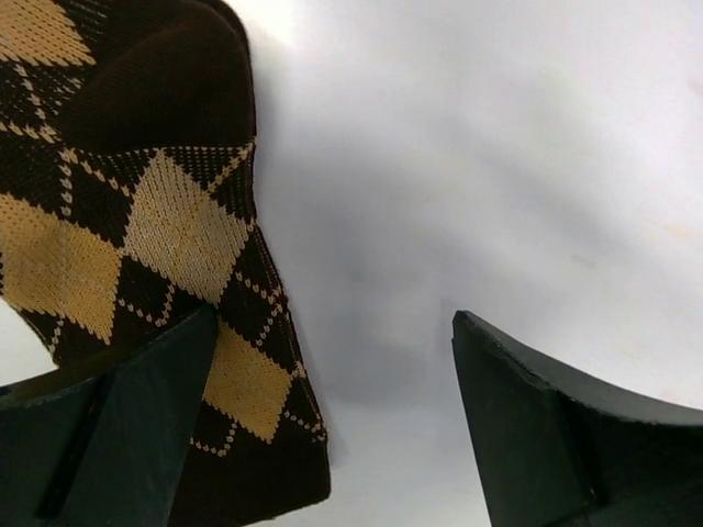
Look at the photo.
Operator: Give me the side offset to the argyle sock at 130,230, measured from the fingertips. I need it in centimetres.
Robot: left: 6.3
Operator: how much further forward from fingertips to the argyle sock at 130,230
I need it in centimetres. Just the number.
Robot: 1.1
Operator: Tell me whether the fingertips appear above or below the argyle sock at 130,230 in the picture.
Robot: below
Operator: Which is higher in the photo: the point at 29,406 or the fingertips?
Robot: the fingertips
